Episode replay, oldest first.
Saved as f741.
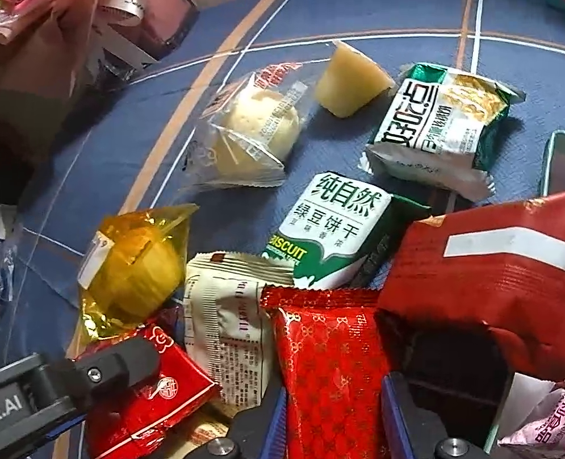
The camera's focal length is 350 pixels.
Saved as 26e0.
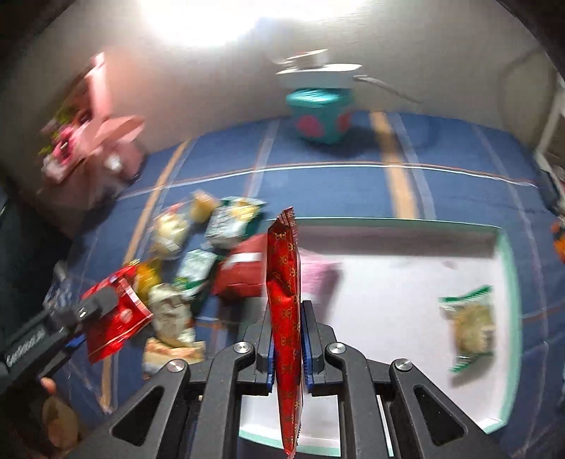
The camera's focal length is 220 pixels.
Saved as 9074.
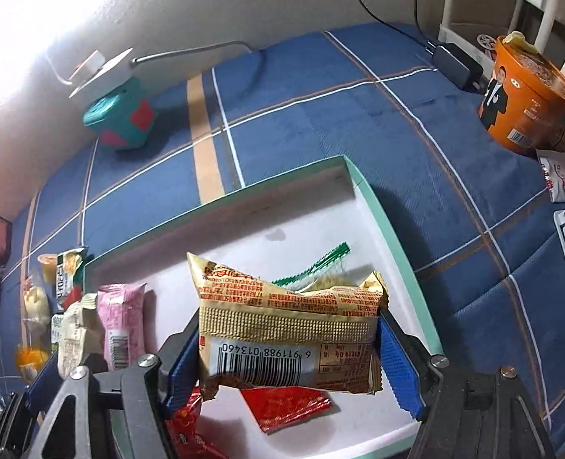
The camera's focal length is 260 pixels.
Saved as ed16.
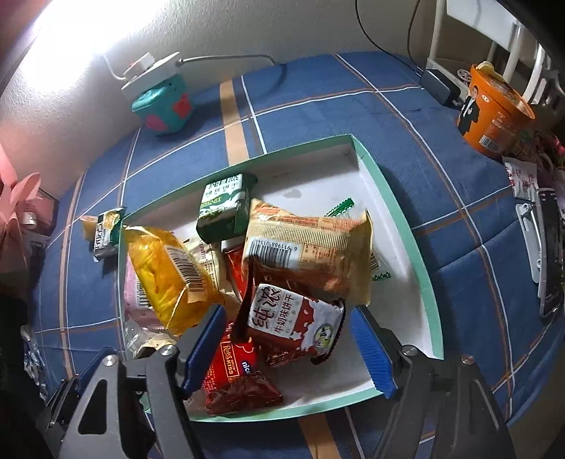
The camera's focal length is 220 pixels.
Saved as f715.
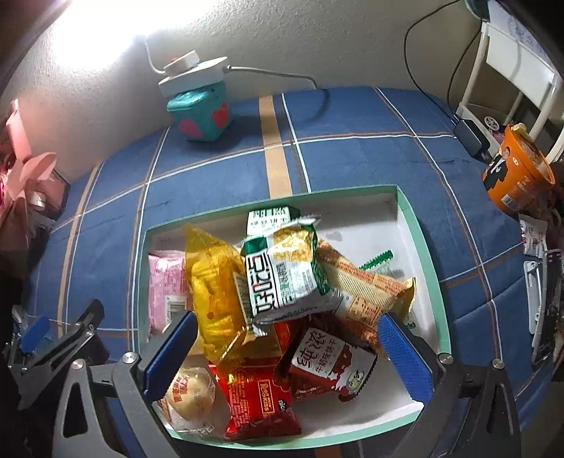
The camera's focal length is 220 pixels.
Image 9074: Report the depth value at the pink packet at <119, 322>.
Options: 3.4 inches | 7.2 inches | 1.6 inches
7.2 inches
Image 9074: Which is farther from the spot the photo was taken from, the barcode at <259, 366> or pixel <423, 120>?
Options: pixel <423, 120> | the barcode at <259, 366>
pixel <423, 120>
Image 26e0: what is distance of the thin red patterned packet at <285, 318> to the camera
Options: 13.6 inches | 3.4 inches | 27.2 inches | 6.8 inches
3.4 inches
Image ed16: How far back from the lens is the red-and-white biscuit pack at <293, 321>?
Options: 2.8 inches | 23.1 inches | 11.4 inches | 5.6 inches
5.6 inches
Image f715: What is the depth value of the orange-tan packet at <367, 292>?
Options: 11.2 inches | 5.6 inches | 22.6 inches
5.6 inches
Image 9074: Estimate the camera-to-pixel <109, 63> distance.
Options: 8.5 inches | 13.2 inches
8.5 inches
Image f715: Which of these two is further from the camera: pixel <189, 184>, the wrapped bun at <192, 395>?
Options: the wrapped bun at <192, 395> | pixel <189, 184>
pixel <189, 184>
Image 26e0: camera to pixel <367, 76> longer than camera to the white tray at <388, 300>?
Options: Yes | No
Yes
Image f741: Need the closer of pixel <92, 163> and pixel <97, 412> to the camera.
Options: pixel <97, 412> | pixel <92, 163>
pixel <97, 412>
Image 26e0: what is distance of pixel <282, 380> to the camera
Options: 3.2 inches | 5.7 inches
3.2 inches
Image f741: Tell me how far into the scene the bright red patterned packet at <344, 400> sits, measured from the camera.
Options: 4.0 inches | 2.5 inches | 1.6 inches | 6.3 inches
4.0 inches
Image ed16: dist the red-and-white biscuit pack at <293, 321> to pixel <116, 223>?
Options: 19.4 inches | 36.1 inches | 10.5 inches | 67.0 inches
10.5 inches
